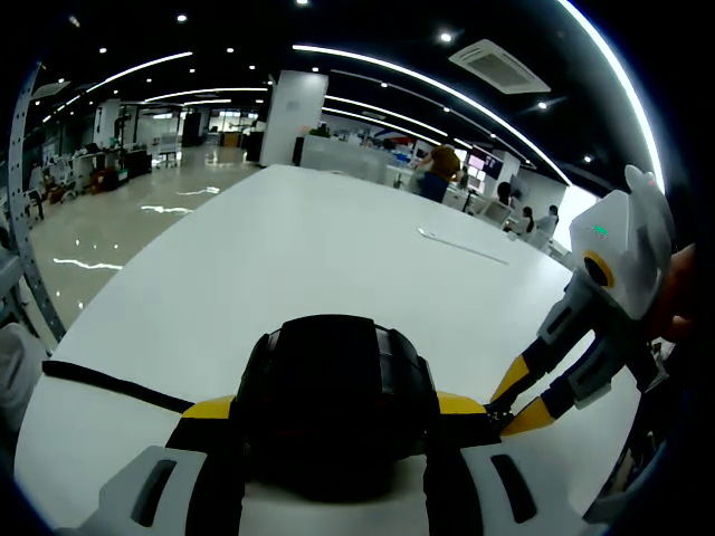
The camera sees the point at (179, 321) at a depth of 0.161m.
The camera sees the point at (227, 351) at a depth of 0.155m.
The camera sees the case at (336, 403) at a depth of 0.066m.
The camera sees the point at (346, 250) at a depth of 0.339m.
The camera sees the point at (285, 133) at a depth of 4.642m.
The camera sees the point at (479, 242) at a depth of 0.638m.
